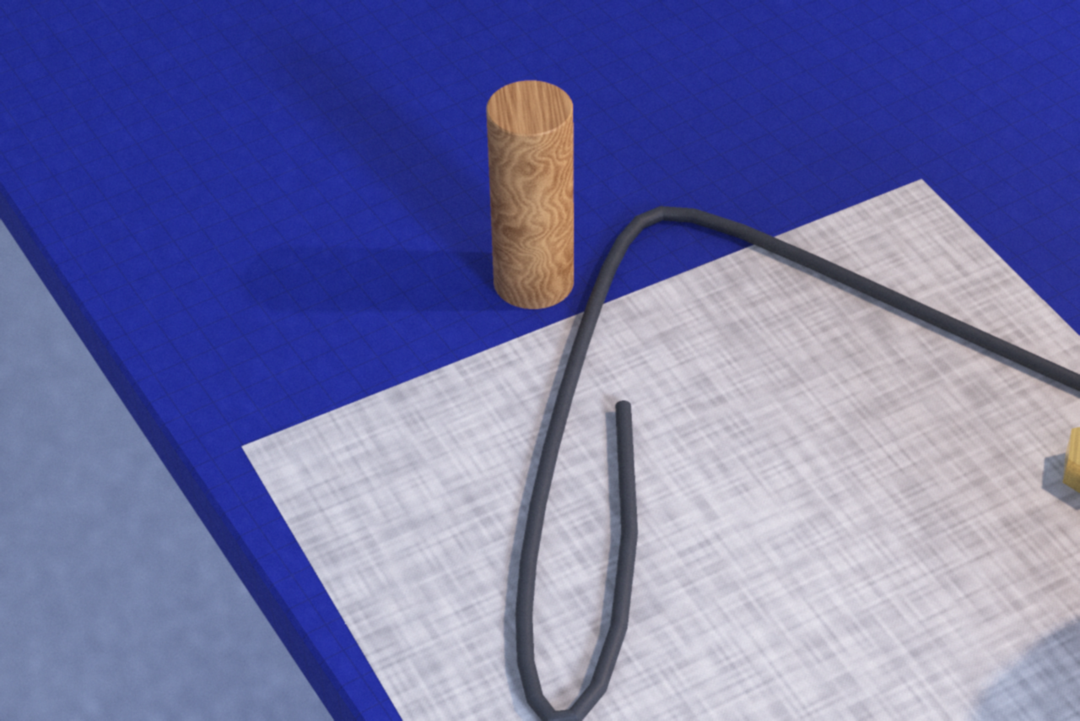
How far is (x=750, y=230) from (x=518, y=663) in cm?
23.0

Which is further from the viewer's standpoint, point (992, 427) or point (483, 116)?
point (483, 116)

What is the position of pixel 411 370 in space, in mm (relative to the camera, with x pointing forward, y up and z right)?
(824, -4, -49)

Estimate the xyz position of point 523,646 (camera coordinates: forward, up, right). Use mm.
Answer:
(726, -97, -6)

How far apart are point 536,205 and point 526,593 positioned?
0.15 metres

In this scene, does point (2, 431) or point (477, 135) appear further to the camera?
point (2, 431)

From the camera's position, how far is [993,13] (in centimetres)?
97.3

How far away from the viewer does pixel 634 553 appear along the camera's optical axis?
0.76m

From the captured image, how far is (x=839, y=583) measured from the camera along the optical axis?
29.51 inches

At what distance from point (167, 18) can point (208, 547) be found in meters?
0.91

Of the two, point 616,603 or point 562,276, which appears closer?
point 616,603

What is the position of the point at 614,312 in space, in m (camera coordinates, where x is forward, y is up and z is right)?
(0.844, 0.019, 0.029)

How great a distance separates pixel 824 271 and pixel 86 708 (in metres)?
1.03

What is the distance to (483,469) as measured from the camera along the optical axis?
78.8cm

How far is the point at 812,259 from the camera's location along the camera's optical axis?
2.804 ft

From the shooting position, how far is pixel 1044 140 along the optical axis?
0.91 metres

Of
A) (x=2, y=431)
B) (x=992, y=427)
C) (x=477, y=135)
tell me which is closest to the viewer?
(x=992, y=427)

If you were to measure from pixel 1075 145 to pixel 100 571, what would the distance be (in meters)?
1.12

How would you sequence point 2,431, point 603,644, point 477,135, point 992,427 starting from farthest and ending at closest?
1. point 2,431
2. point 477,135
3. point 992,427
4. point 603,644

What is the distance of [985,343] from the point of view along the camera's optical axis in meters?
0.82

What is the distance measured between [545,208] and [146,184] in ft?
0.63

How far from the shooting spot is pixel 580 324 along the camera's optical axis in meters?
0.83

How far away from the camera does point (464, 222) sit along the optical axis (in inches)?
34.72
